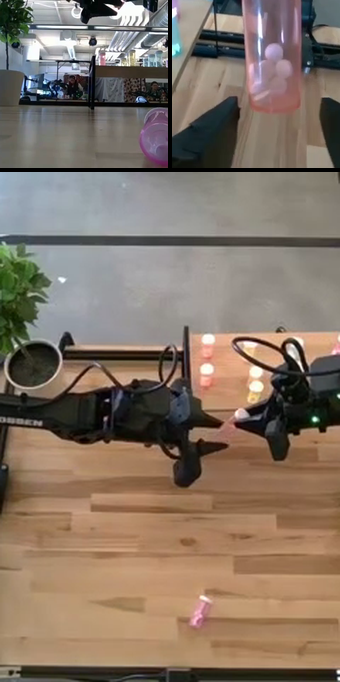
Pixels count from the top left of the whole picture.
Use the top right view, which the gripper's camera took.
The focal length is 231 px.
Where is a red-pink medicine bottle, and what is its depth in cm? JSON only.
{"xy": [272, 38], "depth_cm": 8.6}
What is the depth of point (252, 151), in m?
0.382
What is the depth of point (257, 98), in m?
0.094
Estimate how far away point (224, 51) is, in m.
0.547
